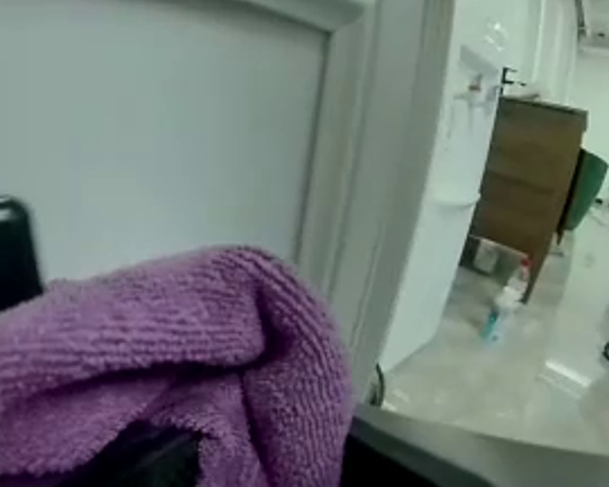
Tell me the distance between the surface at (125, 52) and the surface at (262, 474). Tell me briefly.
The distance is about 0.099 m.

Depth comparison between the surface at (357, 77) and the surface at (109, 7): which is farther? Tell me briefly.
The surface at (357, 77) is the farther one.

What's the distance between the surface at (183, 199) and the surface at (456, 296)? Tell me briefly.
Around 1.370 m.

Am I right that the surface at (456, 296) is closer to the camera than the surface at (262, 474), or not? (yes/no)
no

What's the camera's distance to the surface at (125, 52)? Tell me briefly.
Approximately 0.062 m.

